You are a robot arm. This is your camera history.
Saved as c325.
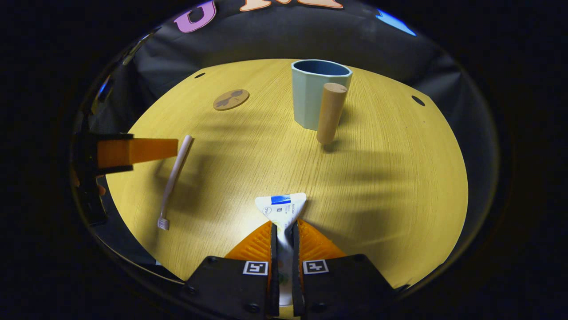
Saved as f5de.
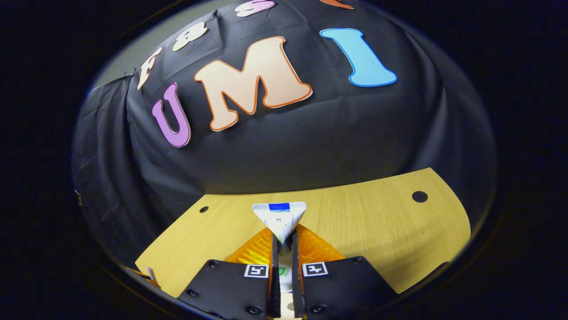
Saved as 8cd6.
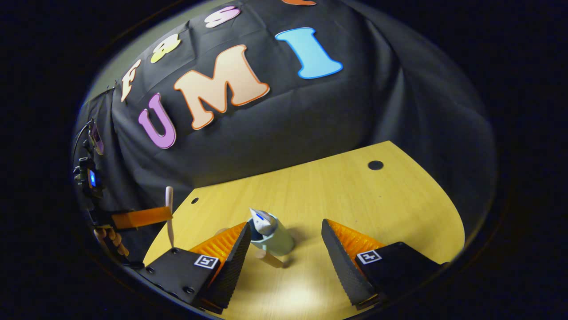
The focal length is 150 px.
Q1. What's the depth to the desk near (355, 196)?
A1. 13 inches

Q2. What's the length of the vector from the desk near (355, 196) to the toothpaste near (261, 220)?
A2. 10 inches

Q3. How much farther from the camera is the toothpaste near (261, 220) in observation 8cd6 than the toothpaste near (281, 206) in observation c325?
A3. 3 inches

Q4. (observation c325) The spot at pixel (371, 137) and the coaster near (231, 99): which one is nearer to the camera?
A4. the spot at pixel (371, 137)

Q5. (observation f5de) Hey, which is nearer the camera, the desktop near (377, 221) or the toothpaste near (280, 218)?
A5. the toothpaste

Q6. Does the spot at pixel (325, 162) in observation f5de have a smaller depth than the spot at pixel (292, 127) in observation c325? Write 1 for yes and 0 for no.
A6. 0

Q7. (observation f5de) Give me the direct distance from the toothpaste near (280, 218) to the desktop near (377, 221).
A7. 12 inches

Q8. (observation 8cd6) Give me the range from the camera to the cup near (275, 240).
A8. 9 inches

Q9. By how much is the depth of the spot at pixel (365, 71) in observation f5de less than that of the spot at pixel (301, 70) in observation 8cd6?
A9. 5 inches

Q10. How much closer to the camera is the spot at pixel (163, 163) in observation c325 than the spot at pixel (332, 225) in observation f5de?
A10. 5 inches

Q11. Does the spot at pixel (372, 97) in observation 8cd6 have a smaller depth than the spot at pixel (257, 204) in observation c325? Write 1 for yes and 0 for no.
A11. 0

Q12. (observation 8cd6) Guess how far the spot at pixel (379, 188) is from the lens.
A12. 13 inches

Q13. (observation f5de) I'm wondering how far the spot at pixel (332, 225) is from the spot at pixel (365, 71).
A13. 21 inches

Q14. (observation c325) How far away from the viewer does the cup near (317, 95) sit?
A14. 6 inches

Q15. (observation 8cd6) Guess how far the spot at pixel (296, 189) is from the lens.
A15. 18 inches

